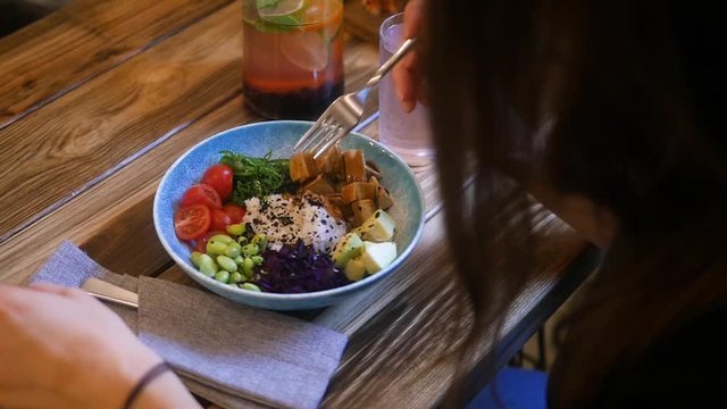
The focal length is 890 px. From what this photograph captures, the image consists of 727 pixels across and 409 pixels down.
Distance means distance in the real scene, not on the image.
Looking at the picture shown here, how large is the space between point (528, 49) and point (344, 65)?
545mm

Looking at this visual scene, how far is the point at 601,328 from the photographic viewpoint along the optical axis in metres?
0.71

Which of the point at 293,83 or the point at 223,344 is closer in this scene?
the point at 223,344

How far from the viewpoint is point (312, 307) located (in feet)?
2.69

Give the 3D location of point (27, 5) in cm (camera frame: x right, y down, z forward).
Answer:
(-55, -33, 146)

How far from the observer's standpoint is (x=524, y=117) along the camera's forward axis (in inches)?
27.4

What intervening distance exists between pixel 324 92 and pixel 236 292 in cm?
35

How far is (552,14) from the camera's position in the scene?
2.06 feet

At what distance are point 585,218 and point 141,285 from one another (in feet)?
1.44

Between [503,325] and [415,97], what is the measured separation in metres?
0.27

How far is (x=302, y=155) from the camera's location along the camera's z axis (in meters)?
0.95

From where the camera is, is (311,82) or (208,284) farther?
(311,82)

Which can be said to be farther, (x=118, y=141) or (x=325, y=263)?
(x=118, y=141)

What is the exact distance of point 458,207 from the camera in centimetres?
74

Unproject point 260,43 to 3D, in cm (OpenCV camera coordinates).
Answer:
(-12, -19, 103)

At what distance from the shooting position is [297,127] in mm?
1007

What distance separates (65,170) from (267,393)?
0.41 meters

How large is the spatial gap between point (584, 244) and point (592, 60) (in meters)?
0.32

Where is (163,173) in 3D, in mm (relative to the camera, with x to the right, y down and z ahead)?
(-226, -35, 1007)

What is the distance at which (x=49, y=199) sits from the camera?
97 centimetres

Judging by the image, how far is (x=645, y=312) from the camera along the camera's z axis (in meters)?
0.69
